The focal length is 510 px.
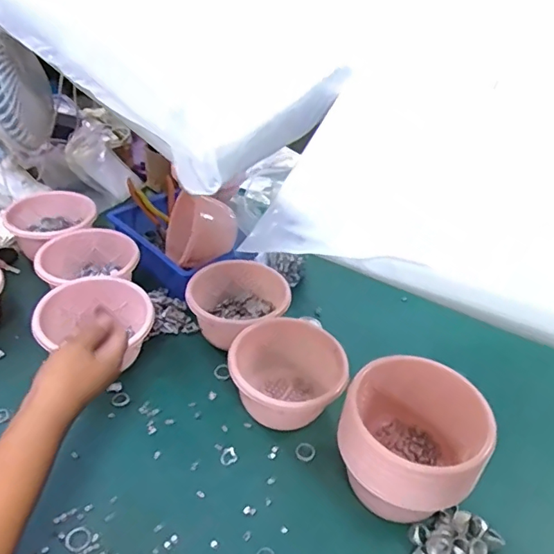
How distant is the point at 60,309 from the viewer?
2.322ft

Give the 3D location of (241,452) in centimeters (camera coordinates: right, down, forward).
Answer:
(-4.4, 21.8, 63.7)

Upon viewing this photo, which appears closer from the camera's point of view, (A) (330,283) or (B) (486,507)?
(B) (486,507)

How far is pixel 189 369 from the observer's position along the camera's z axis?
73.1 centimetres

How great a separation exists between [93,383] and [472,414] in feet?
1.28

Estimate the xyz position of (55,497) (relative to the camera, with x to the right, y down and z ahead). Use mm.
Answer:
(-243, 242, 562)

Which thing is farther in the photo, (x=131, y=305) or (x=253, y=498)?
(x=131, y=305)

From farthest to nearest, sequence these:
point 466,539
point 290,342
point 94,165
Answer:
point 94,165, point 290,342, point 466,539

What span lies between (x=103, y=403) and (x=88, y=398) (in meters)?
0.21

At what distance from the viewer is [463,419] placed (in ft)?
1.83

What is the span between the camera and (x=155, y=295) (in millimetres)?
808

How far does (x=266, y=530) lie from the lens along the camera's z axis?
559mm

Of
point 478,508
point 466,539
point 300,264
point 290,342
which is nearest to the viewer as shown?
point 466,539

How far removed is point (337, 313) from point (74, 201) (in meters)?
0.50

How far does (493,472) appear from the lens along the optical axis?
67.5 centimetres

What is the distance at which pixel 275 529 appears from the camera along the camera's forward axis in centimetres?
56.0

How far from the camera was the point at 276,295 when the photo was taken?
2.818 feet

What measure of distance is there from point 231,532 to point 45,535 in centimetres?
19.2

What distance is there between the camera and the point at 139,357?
28.73 inches

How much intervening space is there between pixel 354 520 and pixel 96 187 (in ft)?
2.83

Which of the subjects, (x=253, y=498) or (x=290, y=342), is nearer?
(x=253, y=498)

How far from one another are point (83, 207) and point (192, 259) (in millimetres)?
224

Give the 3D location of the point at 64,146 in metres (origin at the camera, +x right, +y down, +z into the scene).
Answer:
(-0.428, -0.262, 1.032)
